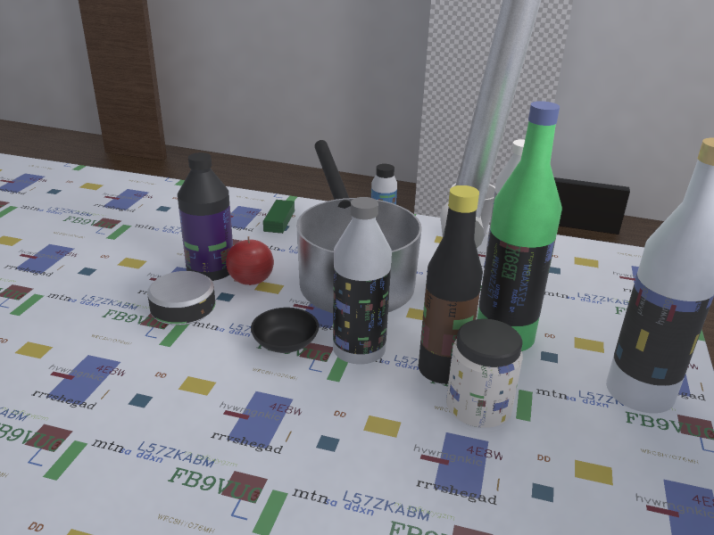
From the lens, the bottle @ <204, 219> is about 90 centimetres away.
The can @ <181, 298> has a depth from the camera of 85 centimetres.
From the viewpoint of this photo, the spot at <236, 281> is 93 centimetres away.
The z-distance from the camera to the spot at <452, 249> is 70 centimetres.
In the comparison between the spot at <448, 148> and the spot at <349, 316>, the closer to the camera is the spot at <349, 316>.
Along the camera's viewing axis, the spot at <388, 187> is 109 centimetres out.
